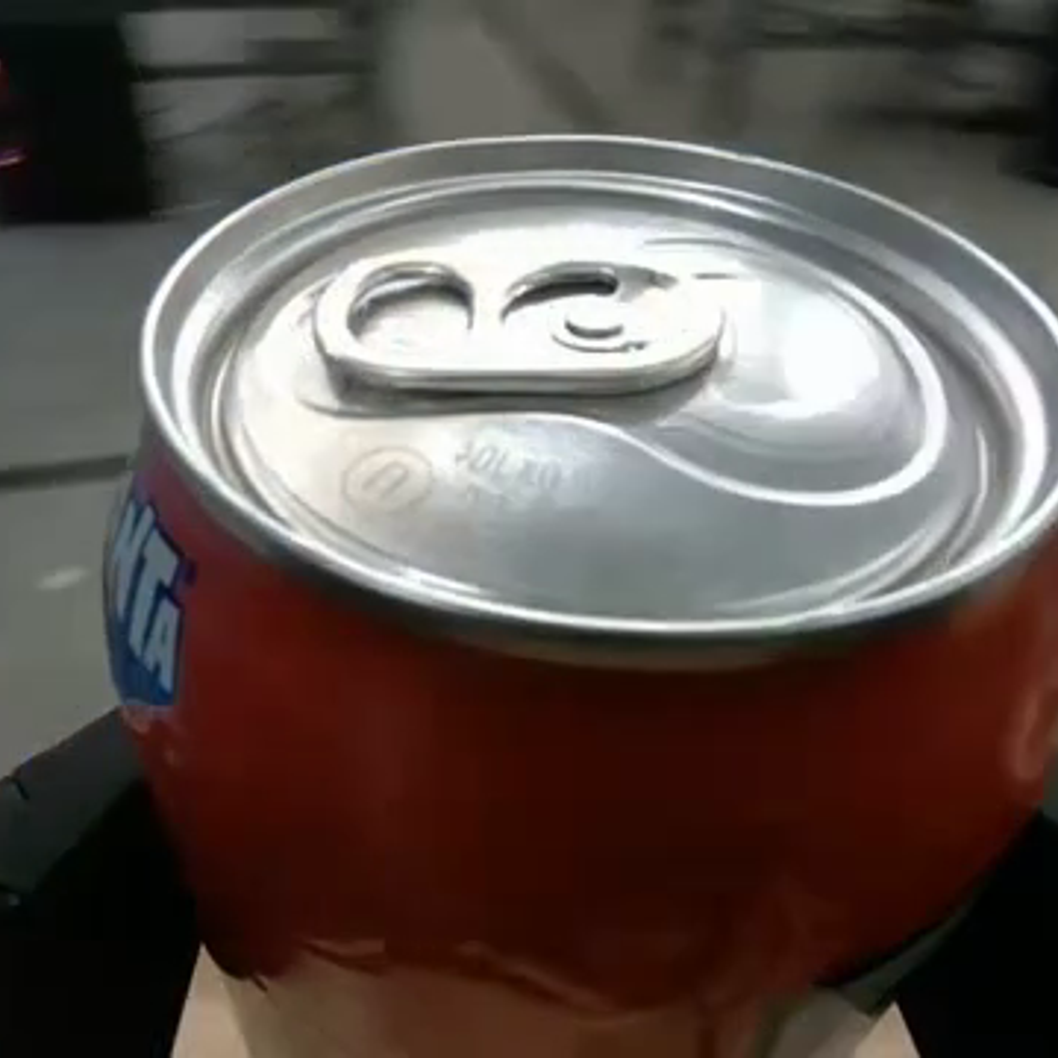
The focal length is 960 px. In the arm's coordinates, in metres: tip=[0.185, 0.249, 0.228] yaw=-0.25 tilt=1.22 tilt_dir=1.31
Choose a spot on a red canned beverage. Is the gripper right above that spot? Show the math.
Red canned beverage: pixel (592, 574)
Where the gripper would land: (526, 703)
Gap right in the picture: about -0.003 m
Gap up in the picture: about -0.031 m, after correcting for the viewing angle (in raw pixels, the point is above the landing spot)
Picture right, in the arm's axes = (cos(yaw), sin(yaw)) = (cos(-0.25), sin(-0.25)) = (0.969, -0.247)
Picture up, in the arm's axes = (-sin(yaw), cos(yaw)) = (0.247, 0.969)
Move = gap right * picture right + gap up * picture up = -0.003 * (0.969, -0.247) + (-0.031) * (0.247, 0.969) = (-0.011, -0.029) m
Goal = tip + move = (0.185, 0.249) + (-0.011, -0.029) = (0.174, 0.220) m
Distance to move = sqrt((-0.011)^2 + (-0.029)^2) = 0.031 m
Lined up (within 0.02 m)? 0.031 >= 0.02, so no
